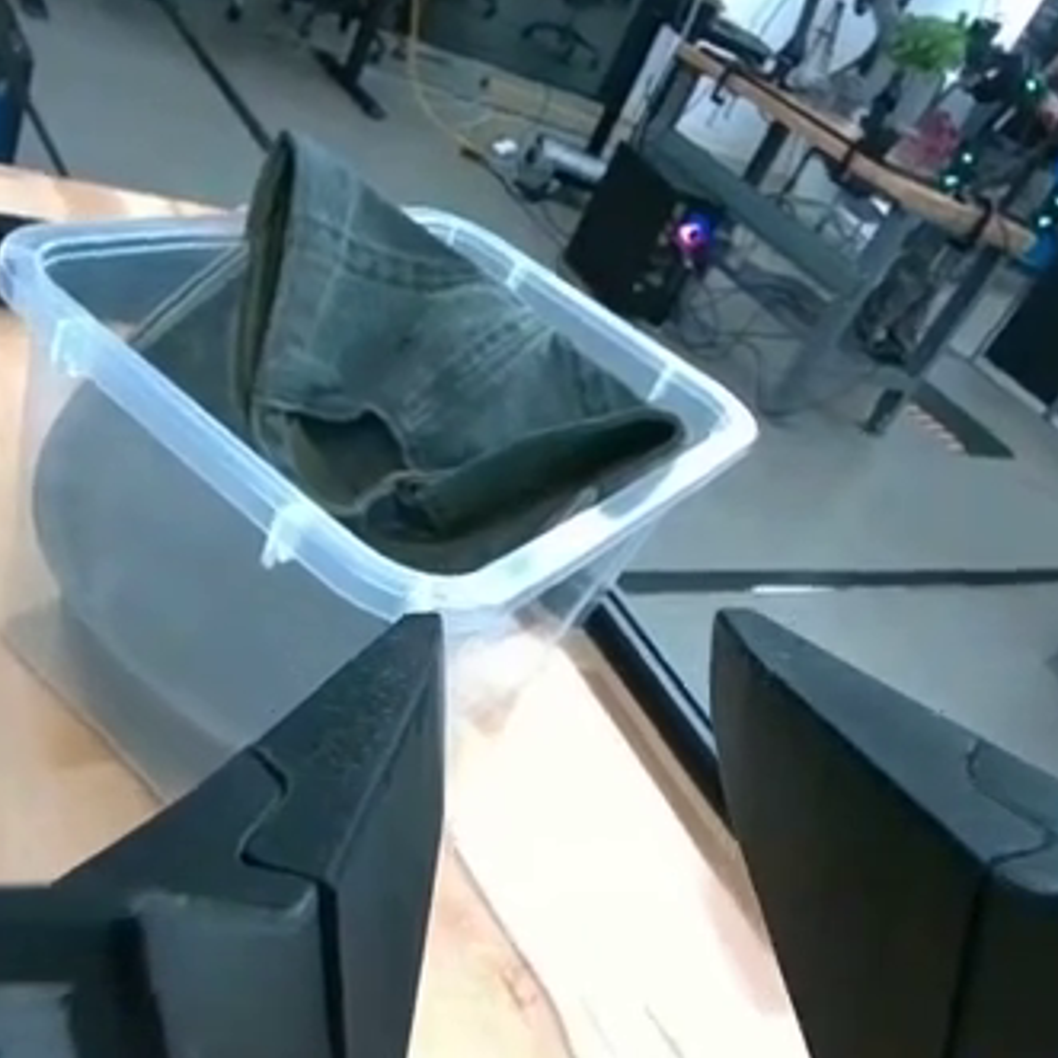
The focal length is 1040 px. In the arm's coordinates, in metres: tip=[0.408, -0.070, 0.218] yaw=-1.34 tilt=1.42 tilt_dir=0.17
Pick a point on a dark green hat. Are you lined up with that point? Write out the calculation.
Dark green hat: at (410, 401)
Going straight down, the gripper lands: below the image
Offset right in the image: about -0.008 m
Offset up in the image: about 0.277 m
Image right, in the arm's axes = (cos(yaw), sin(yaw)) = (cos(-1.34), sin(-1.34)) = (0.229, -0.973)
Image up, in the arm's axes = (-sin(yaw), cos(yaw)) = (0.973, 0.229)
Move = offset right * image right + offset up * image up = -0.008 * (0.229, -0.973) + 0.277 * (0.973, 0.229) = (0.268, 0.071) m
Goal = tip + move = (0.408, -0.070) + (0.268, 0.071) = (0.676, 0.001) m
Distance to move = sqrt(0.268^2 + 0.071^2) = 0.277 m
Lined up (within 0.02 m)? 0.277 >= 0.02, so no
